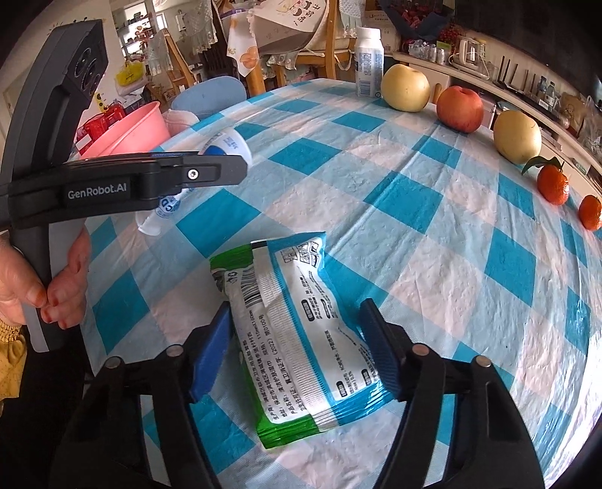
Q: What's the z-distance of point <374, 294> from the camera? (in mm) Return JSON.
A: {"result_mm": 128}
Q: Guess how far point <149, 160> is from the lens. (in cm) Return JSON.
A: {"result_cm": 7.2}
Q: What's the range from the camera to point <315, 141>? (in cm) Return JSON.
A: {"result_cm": 23.8}
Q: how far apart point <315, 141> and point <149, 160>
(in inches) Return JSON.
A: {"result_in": 7.9}
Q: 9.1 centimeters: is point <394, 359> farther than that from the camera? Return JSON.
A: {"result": false}
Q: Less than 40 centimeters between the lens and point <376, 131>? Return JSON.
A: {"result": true}
